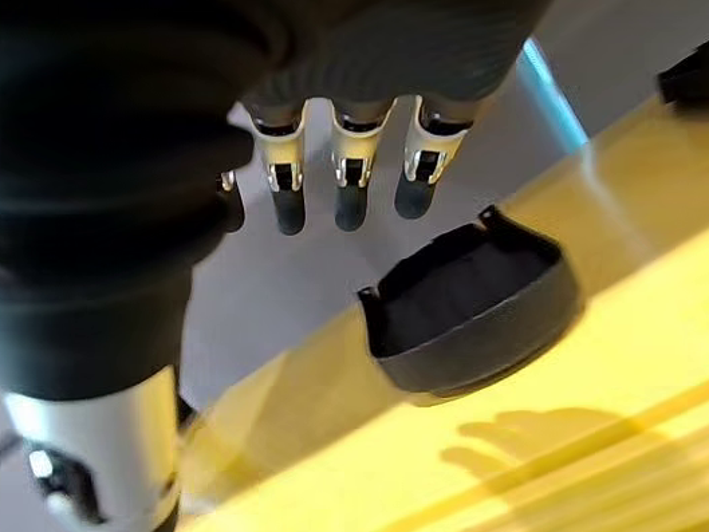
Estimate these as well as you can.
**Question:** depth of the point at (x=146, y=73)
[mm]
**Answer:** 46 mm.

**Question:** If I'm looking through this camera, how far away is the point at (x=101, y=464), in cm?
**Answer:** 6.6 cm.

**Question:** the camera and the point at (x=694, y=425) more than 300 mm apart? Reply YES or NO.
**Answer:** NO.

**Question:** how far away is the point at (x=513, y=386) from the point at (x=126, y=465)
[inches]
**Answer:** 8.1 in.

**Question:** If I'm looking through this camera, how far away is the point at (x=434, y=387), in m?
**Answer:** 0.255 m.

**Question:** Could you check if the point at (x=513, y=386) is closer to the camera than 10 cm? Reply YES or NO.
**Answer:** NO.

